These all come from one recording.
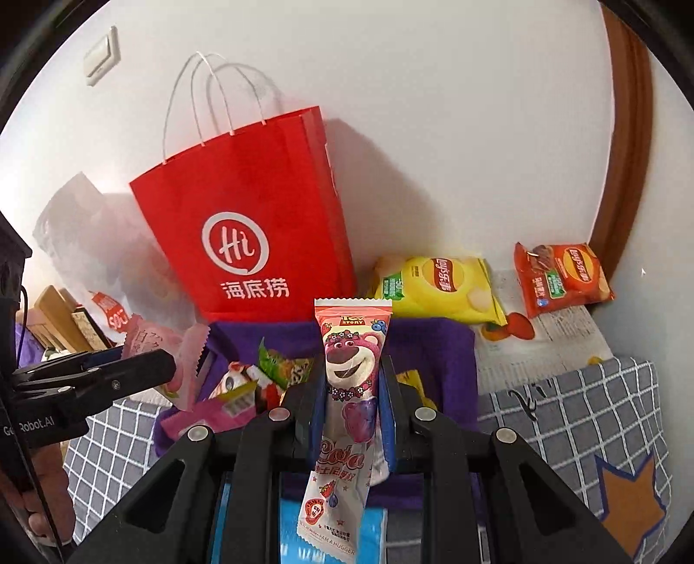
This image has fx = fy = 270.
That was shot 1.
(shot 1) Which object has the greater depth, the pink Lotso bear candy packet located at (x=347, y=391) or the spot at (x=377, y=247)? The spot at (x=377, y=247) lies farther out.
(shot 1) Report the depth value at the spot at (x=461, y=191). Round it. About 13 in.
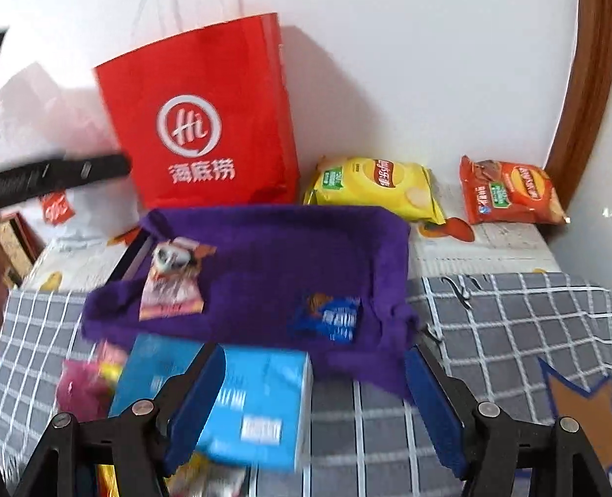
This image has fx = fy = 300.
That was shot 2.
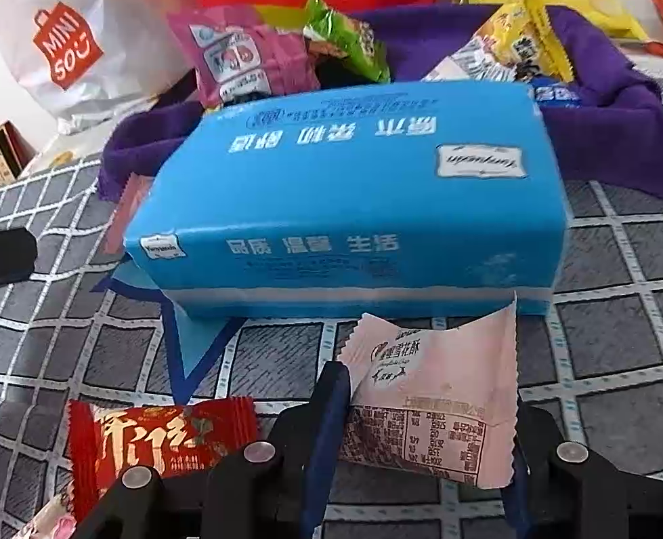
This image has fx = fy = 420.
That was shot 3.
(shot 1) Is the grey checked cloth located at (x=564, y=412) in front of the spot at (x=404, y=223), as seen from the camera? Yes
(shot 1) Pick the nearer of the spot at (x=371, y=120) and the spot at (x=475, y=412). That would be the spot at (x=475, y=412).
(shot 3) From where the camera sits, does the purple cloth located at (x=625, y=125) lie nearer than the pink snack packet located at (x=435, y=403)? No
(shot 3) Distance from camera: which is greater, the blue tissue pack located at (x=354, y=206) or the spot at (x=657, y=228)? The more distant is the spot at (x=657, y=228).
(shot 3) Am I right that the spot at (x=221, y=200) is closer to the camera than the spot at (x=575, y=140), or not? Yes
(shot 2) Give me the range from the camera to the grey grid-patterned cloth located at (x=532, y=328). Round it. Looks like 10 in.
